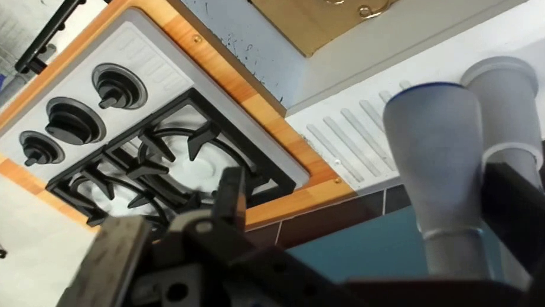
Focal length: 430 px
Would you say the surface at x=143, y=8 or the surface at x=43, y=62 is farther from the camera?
The surface at x=43, y=62
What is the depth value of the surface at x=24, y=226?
Approx. 2.206 metres
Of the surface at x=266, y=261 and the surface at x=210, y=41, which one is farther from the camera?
The surface at x=210, y=41
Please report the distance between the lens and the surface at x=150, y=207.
Approx. 0.495 metres
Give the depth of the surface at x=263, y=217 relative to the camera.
Approx. 0.495 metres
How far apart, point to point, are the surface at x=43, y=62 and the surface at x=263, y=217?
Approx. 0.312 metres
